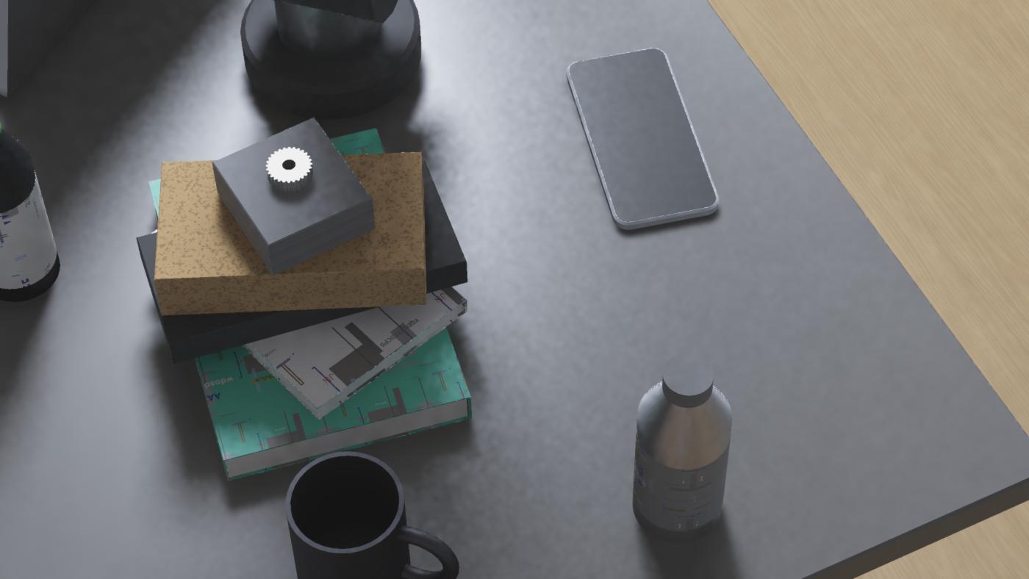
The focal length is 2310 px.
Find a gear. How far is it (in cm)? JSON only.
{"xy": [295, 167], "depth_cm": 146.0}
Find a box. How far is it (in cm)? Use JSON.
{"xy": [298, 213], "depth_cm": 145.1}
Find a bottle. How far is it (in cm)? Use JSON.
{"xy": [681, 452], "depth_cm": 137.7}
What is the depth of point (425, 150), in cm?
165.5
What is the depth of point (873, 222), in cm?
275.0
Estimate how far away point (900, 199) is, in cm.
277.0
